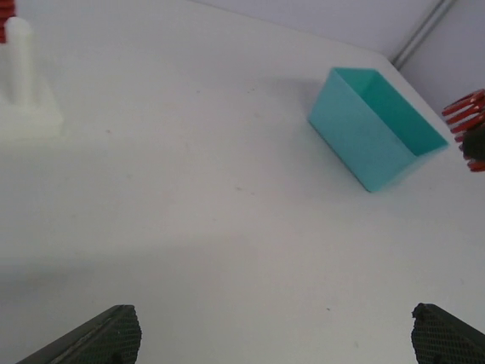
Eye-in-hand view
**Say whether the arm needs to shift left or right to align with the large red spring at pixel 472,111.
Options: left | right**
right

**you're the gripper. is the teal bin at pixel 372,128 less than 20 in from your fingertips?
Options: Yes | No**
Yes

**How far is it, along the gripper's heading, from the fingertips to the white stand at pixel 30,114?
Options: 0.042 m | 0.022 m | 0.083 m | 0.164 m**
0.164 m

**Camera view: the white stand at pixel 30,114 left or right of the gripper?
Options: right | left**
left

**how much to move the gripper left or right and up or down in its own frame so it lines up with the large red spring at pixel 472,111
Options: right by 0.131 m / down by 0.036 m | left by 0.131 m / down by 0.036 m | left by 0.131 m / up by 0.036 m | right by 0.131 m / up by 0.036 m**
right by 0.131 m / up by 0.036 m

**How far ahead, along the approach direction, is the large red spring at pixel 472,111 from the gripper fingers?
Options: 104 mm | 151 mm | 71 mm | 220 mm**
151 mm

